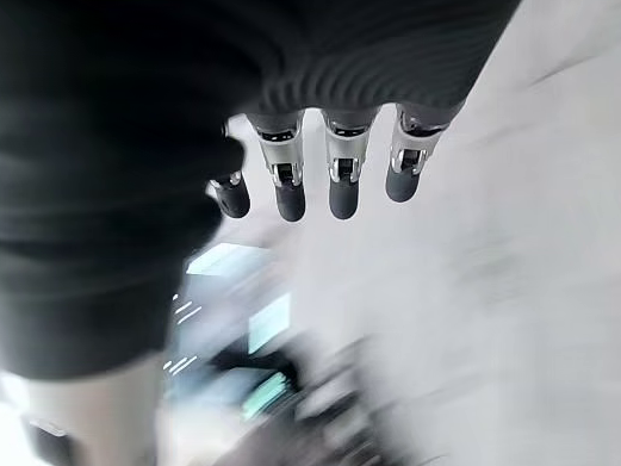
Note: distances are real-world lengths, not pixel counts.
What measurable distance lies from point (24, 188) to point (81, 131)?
1.1cm

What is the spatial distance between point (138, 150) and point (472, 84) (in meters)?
0.06

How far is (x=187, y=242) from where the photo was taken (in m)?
0.06

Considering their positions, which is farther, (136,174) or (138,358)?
(138,358)

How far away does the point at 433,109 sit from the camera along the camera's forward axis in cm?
8.0

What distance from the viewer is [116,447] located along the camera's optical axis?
4.84 inches

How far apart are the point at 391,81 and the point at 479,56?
14mm

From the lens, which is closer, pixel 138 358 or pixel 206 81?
pixel 206 81

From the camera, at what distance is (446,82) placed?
0.07 m

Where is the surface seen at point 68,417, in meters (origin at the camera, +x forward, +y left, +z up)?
(0.078, 0.051, -0.039)

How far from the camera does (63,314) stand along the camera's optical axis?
6.1cm

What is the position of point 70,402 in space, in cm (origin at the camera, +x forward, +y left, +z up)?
(7.6, 4.9, -3.5)

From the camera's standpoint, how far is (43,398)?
7.5 cm

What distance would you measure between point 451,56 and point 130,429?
0.447ft

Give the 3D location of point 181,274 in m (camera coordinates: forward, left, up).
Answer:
(0.069, 0.024, -0.008)

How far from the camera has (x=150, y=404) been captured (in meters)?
0.11

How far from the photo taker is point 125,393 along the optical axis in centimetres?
8.0

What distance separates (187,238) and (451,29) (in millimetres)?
50

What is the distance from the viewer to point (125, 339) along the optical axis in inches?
2.76
